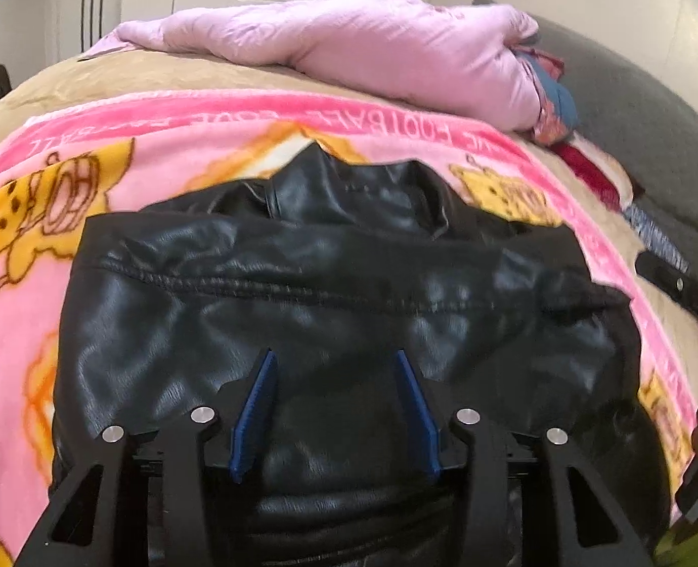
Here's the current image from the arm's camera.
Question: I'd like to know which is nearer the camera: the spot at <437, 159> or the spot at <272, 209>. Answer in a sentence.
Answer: That's the spot at <272, 209>.

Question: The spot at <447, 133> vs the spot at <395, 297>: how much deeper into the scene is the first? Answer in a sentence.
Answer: My estimate is 286 millimetres.

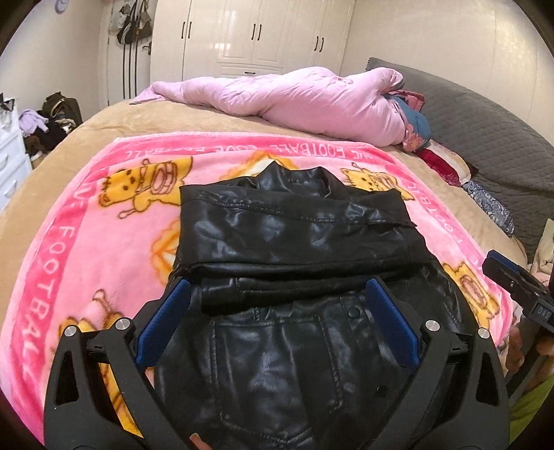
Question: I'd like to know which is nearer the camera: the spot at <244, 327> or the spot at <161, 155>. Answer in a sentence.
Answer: That's the spot at <244, 327>.

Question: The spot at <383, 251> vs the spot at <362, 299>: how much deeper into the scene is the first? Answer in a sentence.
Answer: My estimate is 40 millimetres.

